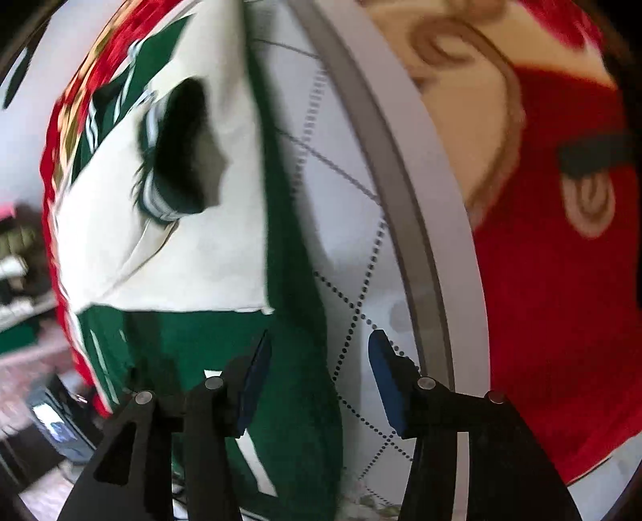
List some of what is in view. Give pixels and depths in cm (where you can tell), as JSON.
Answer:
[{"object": "striped cuff", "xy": [157, 200]}, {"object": "white table", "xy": [361, 249], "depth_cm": 15.6}, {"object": "red patterned blanket", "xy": [562, 281]}]

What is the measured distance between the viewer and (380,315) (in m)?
0.16

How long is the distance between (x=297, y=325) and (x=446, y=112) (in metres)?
0.18

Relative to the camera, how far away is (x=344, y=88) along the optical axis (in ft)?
0.44

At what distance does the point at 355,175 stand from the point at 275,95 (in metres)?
0.09

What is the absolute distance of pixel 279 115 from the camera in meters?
0.15

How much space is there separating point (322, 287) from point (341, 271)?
0.02m

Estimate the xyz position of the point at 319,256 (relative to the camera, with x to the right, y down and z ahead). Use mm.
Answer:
(-1, -8, 167)

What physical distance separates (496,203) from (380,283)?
96 mm

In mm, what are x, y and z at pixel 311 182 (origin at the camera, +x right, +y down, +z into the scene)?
(-6, -57, 156)

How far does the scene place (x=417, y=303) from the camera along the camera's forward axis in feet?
0.50

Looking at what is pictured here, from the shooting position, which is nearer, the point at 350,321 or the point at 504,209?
the point at 504,209

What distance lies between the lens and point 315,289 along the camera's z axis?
174 millimetres

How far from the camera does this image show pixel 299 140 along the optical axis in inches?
5.99

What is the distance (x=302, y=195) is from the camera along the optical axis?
0.16 metres

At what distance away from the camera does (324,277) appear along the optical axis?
0.556 feet
